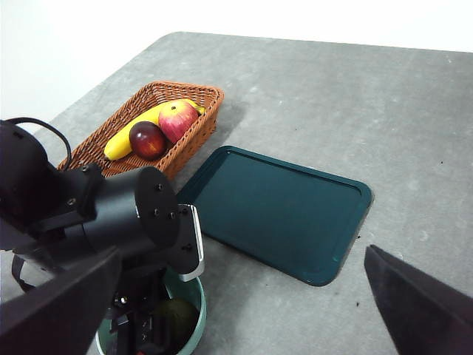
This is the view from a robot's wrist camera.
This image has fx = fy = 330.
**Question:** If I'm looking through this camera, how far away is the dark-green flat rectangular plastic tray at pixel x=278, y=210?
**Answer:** 46.6 cm.

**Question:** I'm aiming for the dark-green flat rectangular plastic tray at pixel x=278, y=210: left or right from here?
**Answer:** Right.

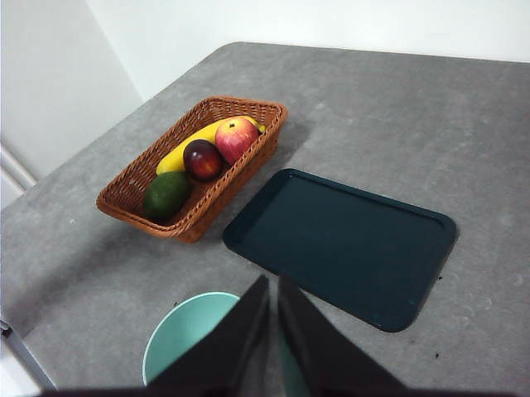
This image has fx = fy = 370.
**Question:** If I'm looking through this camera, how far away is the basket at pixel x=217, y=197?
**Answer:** 50.5 cm.

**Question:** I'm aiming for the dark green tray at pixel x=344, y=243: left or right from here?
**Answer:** Right.

